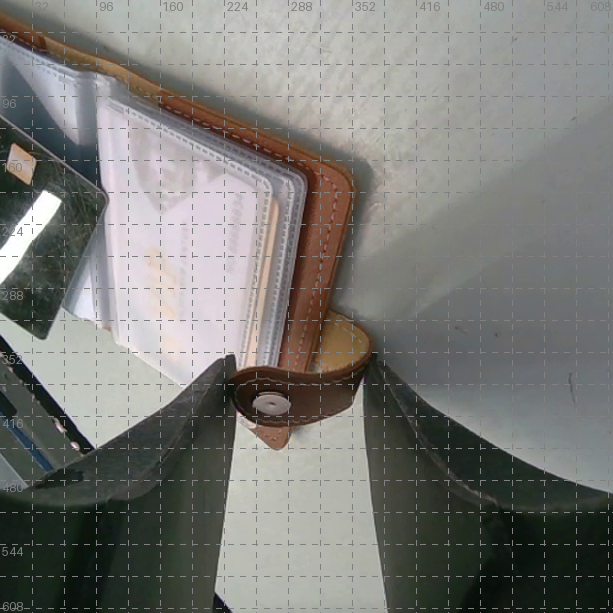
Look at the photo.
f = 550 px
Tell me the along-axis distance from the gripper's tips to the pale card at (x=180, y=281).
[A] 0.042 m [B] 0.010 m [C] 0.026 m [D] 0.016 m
C
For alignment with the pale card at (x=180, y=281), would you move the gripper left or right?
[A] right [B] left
B
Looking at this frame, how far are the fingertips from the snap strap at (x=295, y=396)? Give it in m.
0.016 m
